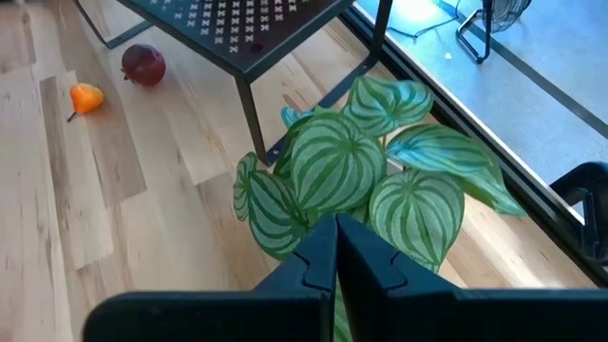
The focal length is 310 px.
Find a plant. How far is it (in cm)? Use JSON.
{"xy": [328, 179], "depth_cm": 18.2}
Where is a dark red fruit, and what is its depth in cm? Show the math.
Position in the image: (144, 67)
Endpoints: (137, 83), (149, 46)
Size in pixels = √((149 − 137)² + (83 − 46)²) = 39 px
Actual size ≈ 4.7 cm
Depth = focal length × actual size / size in pixels = 310 × 4.7 / 39 = 37.4 cm
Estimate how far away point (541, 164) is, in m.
1.305
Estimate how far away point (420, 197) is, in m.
0.175
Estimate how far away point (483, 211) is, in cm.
30.1
